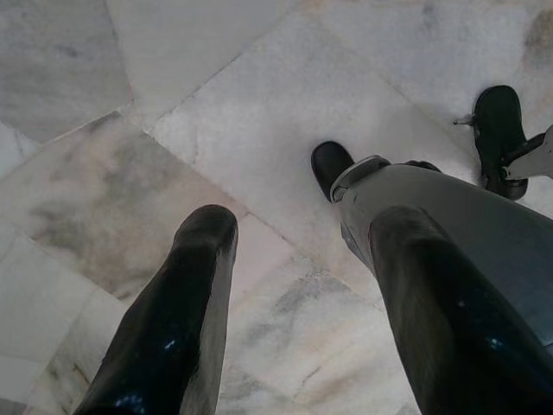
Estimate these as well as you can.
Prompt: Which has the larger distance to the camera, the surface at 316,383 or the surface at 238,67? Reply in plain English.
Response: The surface at 316,383, by depth.

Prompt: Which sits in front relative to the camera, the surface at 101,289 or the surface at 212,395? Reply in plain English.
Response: The surface at 212,395 is closest.

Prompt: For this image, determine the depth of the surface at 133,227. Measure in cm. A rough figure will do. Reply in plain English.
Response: Close to 62 centimetres.

